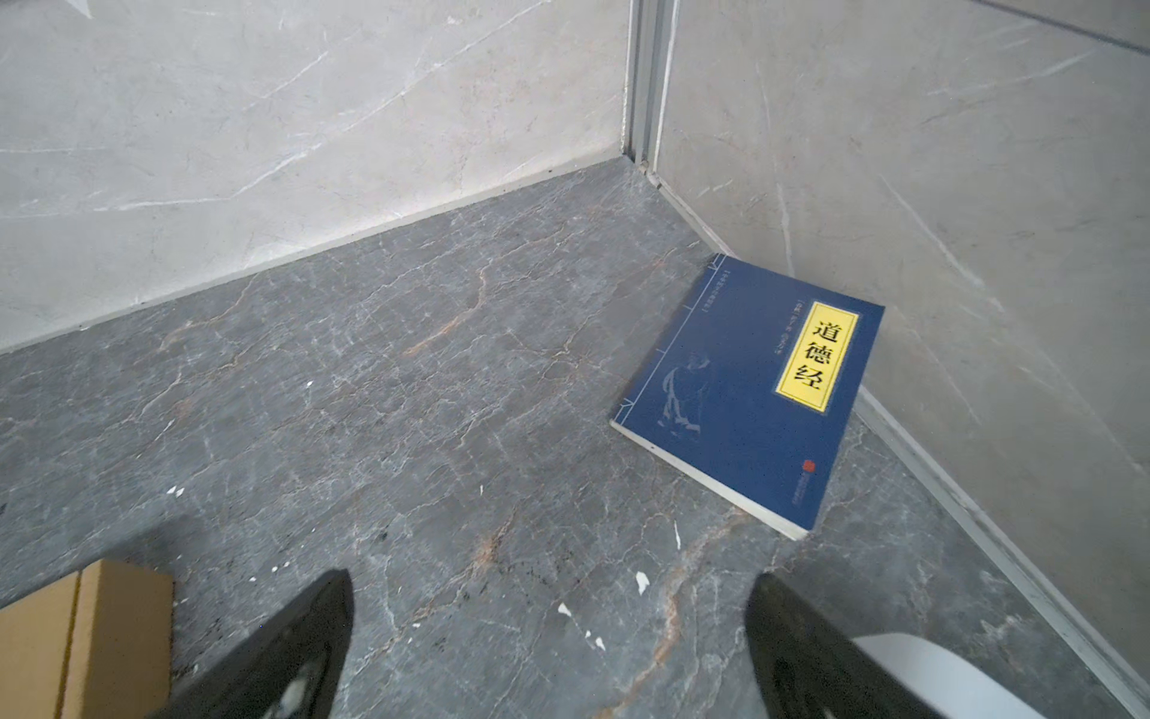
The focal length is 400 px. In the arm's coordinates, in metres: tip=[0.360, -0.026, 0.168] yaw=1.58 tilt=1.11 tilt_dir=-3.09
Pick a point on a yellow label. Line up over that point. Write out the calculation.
Yellow label: pixel (812, 368)
Going straight down, the gripper lands at: (571, 642)
Offset right in the picture ≈ 0.176 m
Offset up in the picture ≈ 0.147 m
Picture right, in the arm's axes = (cos(yaw), sin(yaw)) = (cos(1.58), sin(1.58)) = (-0.009, 1.000)
Picture up, in the arm's axes = (-sin(yaw), cos(yaw)) = (-1.000, -0.009)
Move = offset right * picture right + offset up * picture up = 0.176 * (-0.009, 1.000) + 0.147 * (-1.000, -0.009) = (-0.149, 0.175) m
Target = tip + move = (0.360, -0.026) + (-0.149, 0.175) = (0.211, 0.149) m
Distance to move = sqrt((-0.149)^2 + 0.175^2) = 0.230 m
Already lined up (within 0.02 m)? 0.230 >= 0.02, so no
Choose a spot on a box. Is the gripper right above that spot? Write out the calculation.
Box: pixel (85, 635)
Going straight down, the gripper lands at: (571, 642)
Offset right in the picture ≈ -0.240 m
Offset up in the picture ≈ 0.002 m
Picture right, in the arm's axes = (cos(yaw), sin(yaw)) = (cos(1.58), sin(1.58)) = (-0.009, 1.000)
Picture up, in the arm's axes = (-sin(yaw), cos(yaw)) = (-1.000, -0.009)
Move = offset right * picture right + offset up * picture up = -0.240 * (-0.009, 1.000) + 0.002 * (-1.000, -0.009) = (0.000, -0.240) m
Target = tip + move = (0.360, -0.026) + (0.000, -0.240) = (0.360, -0.266) m
Distance to move = sqrt(0.000^2 + (-0.240)^2) = 0.240 m
Lined up (within 0.02 m)? 0.240 >= 0.02, so no
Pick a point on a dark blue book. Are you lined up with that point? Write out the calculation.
Dark blue book: pixel (737, 405)
Going straight down, the gripper lands at: (571, 642)
Offset right in the picture ≈ 0.119 m
Offset up in the picture ≈ 0.123 m
Picture right, in the arm's axes = (cos(yaw), sin(yaw)) = (cos(1.58), sin(1.58)) = (-0.009, 1.000)
Picture up, in the arm's axes = (-sin(yaw), cos(yaw)) = (-1.000, -0.009)
Move = offset right * picture right + offset up * picture up = 0.119 * (-0.009, 1.000) + 0.123 * (-1.000, -0.009) = (-0.124, 0.118) m
Target = tip + move = (0.360, -0.026) + (-0.124, 0.118) = (0.236, 0.092) m
Distance to move = sqrt((-0.124)^2 + 0.118^2) = 0.171 m
Lined up (within 0.02 m)? 0.171 >= 0.02, so no
